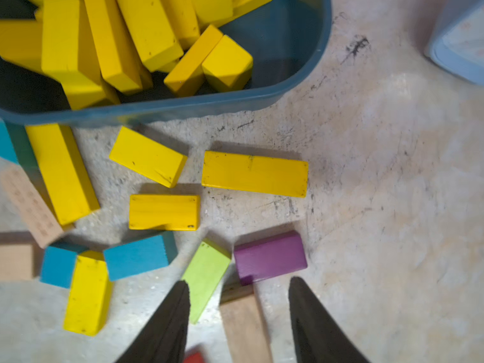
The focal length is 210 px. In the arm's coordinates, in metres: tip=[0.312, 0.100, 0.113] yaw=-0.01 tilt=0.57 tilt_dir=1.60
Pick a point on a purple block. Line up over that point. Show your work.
Purple block: at (269, 257)
Spot straight below the gripper: (240, 250)
Offset right in the picture ≈ 0.025 m
Offset up in the picture ≈ -0.005 m
Picture right, in the arm's axes = (cos(yaw), sin(yaw)) = (cos(-0.01), sin(-0.01)) = (1.000, -0.010)
Picture up, in the arm's axes = (-sin(yaw), cos(yaw)) = (0.010, 1.000)
Move = offset right × picture right + offset up × picture up = 0.025 × (1.000, -0.010) + (-0.005) × (0.010, 1.000) = (0.025, -0.005) m
Goal = tip + move = (0.312, 0.100) + (0.025, -0.005) = (0.337, 0.095) m
Distance to move = √(0.025² + (-0.005)²) = 0.025 m
Already lined up (within 0.02 m)? 0.025 ≥ 0.02, so no
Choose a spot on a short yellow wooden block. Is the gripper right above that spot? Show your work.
Short yellow wooden block: at (231, 171)
Spot straight below the gripper: (240, 250)
Offset right in the picture ≈ -0.008 m
Offset up in the picture ≈ 0.063 m
Picture right, in the arm's axes = (cos(yaw), sin(yaw)) = (cos(-0.01), sin(-0.01)) = (1.000, -0.010)
Picture up, in the arm's axes = (-sin(yaw), cos(yaw)) = (0.010, 1.000)
Move = offset right × picture right + offset up × picture up = -0.008 × (1.000, -0.010) + 0.063 × (0.010, 1.000) = (-0.007, 0.063) m
Goal = tip + move = (0.312, 0.100) + (-0.007, 0.063) = (0.305, 0.163) m
Distance to move = √((-0.007)² + 0.063²) = 0.063 m
Lined up (within 0.02 m)? 0.063 ≥ 0.02, so no
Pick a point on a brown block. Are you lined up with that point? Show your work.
Brown block: at (239, 305)
Spot straight below the gripper: (240, 250)
Offset right in the picture ≈ 0.000 m
Offset up in the picture ≈ -0.036 m
Picture right, in the arm's axes = (cos(yaw), sin(yaw)) = (cos(-0.01), sin(-0.01)) = (1.000, -0.010)
Picture up, in the arm's axes = (-sin(yaw), cos(yaw)) = (0.010, 1.000)
Move = offset right × picture right + offset up × picture up = 0.000 × (1.000, -0.010) + (-0.036) × (0.010, 1.000) = (0.000, -0.036) m
Goal = tip + move = (0.312, 0.100) + (0.000, -0.036) = (0.312, 0.064) m
Distance to move = √(0.000² + (-0.036)²) = 0.036 m
Lined up (within 0.02 m)? 0.036 ≥ 0.02, so no
